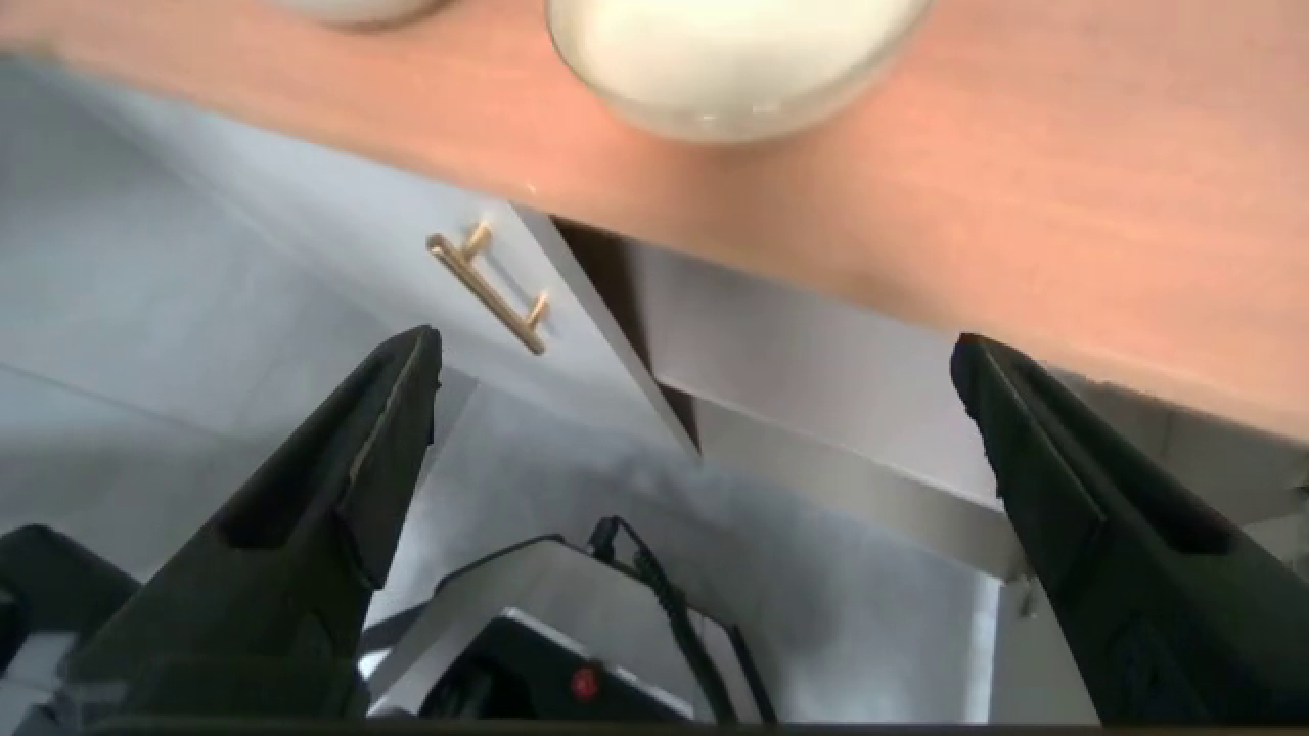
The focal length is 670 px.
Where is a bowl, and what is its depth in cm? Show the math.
Position in the image: (710, 70)
Edge pixels: (571, 71), (884, 71)
Span in the image = 884 - 571 = 313 px
True span ≈ 11.6 cm
Distance from the camera = focal length · true span / span in the image = 670 · 11.6 / 313 = 24.8 cm
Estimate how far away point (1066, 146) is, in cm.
23.1
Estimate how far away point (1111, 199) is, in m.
0.220
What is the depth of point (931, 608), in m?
0.843
